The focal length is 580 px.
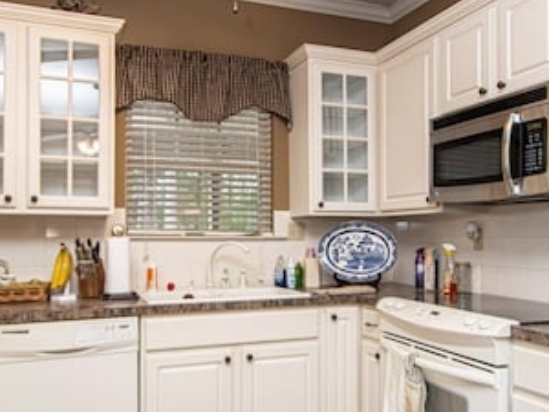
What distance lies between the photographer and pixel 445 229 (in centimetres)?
335

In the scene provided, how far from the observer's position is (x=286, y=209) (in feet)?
11.7

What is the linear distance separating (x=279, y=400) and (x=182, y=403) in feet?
1.58

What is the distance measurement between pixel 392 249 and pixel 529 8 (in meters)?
1.47

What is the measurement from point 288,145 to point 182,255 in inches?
37.0

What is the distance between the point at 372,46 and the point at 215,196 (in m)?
1.49

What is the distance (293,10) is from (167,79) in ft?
3.21

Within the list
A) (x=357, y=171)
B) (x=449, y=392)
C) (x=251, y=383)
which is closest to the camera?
(x=449, y=392)

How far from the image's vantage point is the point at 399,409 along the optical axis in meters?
2.42

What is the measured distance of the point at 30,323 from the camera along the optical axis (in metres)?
2.37

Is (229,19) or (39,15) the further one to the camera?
(229,19)

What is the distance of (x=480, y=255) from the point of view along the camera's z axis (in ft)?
10.1

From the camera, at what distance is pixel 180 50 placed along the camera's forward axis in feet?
10.9

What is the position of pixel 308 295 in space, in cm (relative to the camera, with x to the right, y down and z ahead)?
(17, 45, 292)

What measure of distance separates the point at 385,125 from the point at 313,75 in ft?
1.62

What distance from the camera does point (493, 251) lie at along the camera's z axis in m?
2.99

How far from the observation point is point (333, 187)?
134 inches

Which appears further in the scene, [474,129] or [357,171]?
[357,171]

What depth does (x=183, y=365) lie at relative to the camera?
8.66 feet

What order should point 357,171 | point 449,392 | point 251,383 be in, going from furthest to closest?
point 357,171 → point 251,383 → point 449,392

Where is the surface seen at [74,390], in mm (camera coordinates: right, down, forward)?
(-854, 789, 2438)

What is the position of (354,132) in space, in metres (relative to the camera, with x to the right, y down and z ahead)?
(0.47, -0.42, 3.45)

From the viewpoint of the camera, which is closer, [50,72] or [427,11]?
[50,72]
